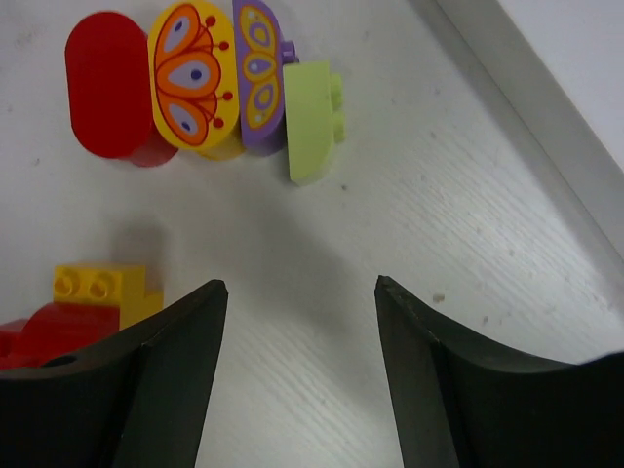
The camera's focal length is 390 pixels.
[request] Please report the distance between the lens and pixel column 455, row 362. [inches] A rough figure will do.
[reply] 3in
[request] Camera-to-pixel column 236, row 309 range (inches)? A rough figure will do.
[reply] 8in
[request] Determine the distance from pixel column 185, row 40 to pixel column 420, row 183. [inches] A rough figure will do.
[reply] 5in
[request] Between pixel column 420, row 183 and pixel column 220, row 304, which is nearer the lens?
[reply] Pixel column 220, row 304
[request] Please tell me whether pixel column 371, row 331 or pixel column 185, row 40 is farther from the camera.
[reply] Pixel column 371, row 331
